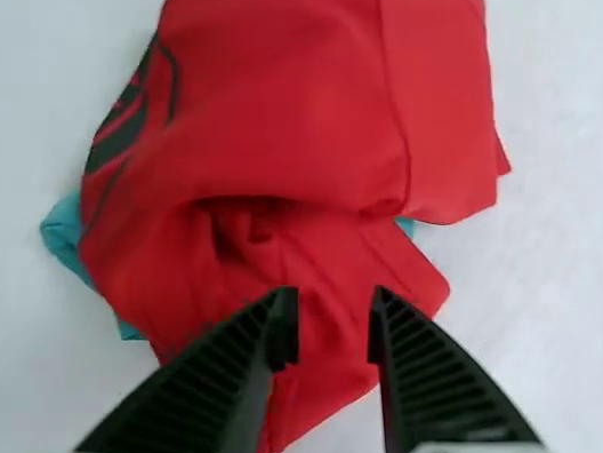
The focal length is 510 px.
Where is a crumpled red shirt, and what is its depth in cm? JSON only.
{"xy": [299, 149], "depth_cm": 17.1}
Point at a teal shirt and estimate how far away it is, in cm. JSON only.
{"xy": [58, 230], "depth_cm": 23.8}
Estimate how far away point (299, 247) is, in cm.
20.3
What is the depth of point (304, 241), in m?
0.20
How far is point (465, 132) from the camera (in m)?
0.21
